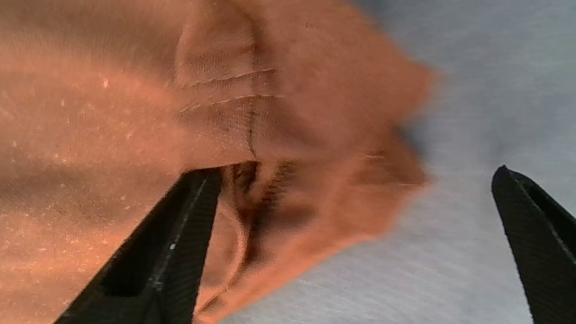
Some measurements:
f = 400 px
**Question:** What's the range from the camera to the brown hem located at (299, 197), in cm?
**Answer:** Depth: 15.1 centimeters.

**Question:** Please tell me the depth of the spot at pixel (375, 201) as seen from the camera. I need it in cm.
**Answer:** Maybe 14.7 centimeters.

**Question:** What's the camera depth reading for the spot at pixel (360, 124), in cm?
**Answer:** Looks like 13.4 centimeters.

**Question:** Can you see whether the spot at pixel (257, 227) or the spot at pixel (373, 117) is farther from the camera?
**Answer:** That's the spot at pixel (257, 227).

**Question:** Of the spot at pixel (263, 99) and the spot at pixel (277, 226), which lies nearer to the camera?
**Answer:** Looks like the spot at pixel (263, 99).

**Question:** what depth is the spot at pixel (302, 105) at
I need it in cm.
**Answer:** The camera is 13.3 centimeters from the spot at pixel (302, 105).

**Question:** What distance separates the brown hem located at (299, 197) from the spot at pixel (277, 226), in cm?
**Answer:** Approximately 1.5 centimeters.

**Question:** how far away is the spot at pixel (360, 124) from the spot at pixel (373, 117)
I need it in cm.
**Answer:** Roughly 0.5 centimeters in a straight line.

